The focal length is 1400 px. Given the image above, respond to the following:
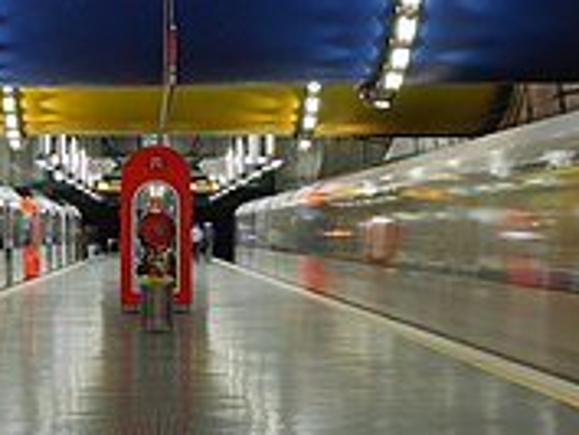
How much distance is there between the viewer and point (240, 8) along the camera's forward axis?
15878mm

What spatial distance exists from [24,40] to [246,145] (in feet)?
88.1

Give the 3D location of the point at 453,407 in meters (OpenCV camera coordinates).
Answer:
(1.06, 1.24, 9.38)

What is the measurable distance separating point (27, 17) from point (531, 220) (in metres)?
6.52

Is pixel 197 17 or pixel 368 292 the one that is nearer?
pixel 197 17

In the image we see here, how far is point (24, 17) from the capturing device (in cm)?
1597

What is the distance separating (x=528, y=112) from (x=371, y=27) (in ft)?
27.9

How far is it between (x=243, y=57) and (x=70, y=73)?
2317mm

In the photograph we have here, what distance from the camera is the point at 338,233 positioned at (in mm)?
24725

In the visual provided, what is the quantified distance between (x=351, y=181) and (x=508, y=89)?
340cm

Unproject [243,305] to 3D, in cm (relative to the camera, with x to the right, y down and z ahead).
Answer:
(-74, 138, 2211)

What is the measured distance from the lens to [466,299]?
1523 cm

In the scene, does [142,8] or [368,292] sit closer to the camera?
[142,8]

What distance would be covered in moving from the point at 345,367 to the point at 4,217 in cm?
2012

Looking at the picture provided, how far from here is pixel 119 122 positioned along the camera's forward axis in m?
24.0

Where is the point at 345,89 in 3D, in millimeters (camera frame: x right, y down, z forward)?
(884, -2073, 22698)

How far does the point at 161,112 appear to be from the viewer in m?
21.5

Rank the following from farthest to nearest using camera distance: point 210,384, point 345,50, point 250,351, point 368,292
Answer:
1. point 368,292
2. point 345,50
3. point 250,351
4. point 210,384

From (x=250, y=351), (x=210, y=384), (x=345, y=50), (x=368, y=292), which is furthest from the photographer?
(x=368, y=292)

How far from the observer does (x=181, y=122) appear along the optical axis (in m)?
24.1

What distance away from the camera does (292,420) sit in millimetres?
8818

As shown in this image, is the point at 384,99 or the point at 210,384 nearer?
the point at 210,384

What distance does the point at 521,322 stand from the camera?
513 inches
